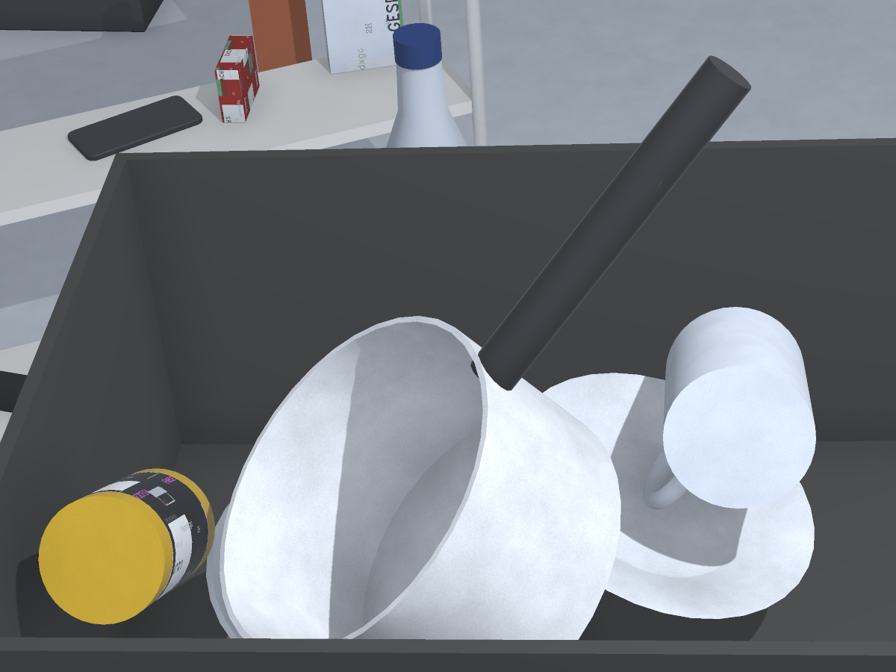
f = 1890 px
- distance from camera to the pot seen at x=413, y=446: 96.2 cm
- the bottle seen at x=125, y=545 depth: 87.3 cm
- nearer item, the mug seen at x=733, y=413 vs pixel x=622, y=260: the mug seen at x=733, y=413
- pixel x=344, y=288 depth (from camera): 115.1 cm
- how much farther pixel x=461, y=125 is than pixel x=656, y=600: 188.5 cm
